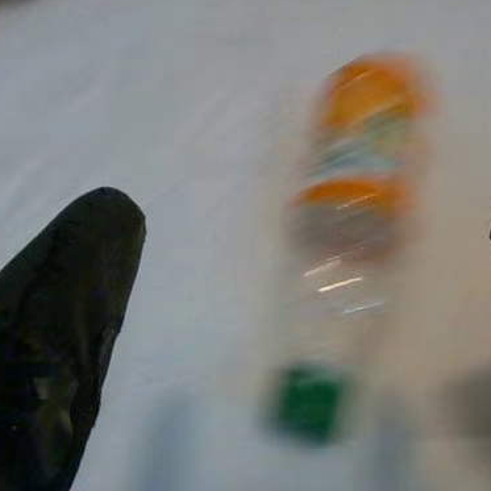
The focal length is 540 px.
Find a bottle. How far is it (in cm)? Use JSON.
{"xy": [350, 207], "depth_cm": 23.2}
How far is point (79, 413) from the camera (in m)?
0.070
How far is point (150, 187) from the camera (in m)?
0.292
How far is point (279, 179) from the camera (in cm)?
29.2
